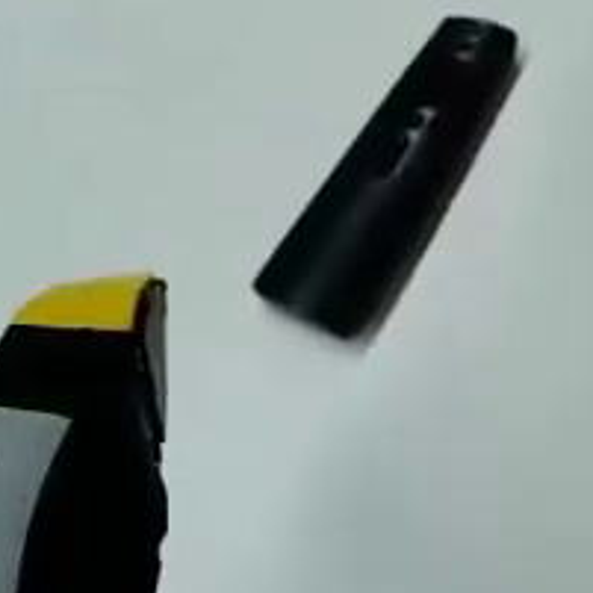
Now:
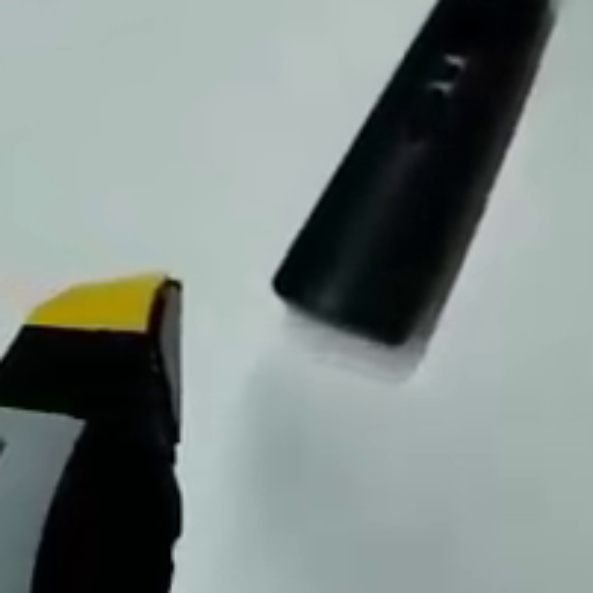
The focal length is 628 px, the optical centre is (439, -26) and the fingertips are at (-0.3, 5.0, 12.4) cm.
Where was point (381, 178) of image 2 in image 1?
[351, 203]
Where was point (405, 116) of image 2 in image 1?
[376, 156]
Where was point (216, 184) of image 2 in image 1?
[219, 203]
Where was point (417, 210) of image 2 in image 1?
[377, 233]
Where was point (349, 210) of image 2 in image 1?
[324, 227]
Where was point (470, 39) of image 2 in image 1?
[439, 94]
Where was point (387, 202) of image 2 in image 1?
[355, 223]
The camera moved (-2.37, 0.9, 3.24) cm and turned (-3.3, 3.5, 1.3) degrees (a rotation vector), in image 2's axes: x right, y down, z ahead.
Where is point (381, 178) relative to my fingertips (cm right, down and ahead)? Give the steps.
Same point in image 1: (351, 203)
Lens distortion: large, but it has little effect on this depth
Corrected for the turn = (351, 203) rotated by (3.3, -3.5, -1.3) degrees = (318, 167)
Disparity in x = 318 - 381 = -63 px
Pixels from centre = 318 - 439 = -121 px
Depth = (focal length * move right - pixels from centre * move ahead) / disparity = (628 * (-2.37) - (-121) * 3.24) / (-63) = (-1488.36 - (-392.04)) / (-63) = -1096.32 / (-63) = 17.4 cm
Right of the camera: about -1.7 cm
Down from the camera: about 5.9 cm
From the fingertips = (right, down, depth) - fingertips = (-1.7, 5.9, 17.4) - (-0.3, 5.0, 12.4) = (-1.4, 0.9, 5.0) cm
Between the fingers? no
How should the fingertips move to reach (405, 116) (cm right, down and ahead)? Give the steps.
Same point in image 1: (376, 156)
Lens distortion: small
Corrected for the turn = (376, 156) rotated by (3.3, -3.5, -1.3) degrees = (342, 120)
Disparity in x = 342 - 405 = -63 px
Pixels from centre = 342 - 439 = -97 px
Depth = (focal length * move right - pixels from centre * move ahead) / disparity = (628 * (-2.37) - (-97) * 3.24) / (-63) = (-1488.36 - (-314.28)) / (-63) = -1174.08 / (-63) = 18.6 cm
Right of the camera = (x - centre x) * depth / focal length = (405 - 439) * 18.6 / 628 = -1.0 cm
Down from the camera = (y - centre y) * depth / focal length = (116 - (-26)) * 18.6 / 628 = 4.2 cm
From the fingertips = (right, down, depth) - fingertips = (-1.0, 4.2, 18.6) - (-0.3, 5.0, 12.4) = (-0.7, -0.8, 6.2) cm
Between the fingers? no
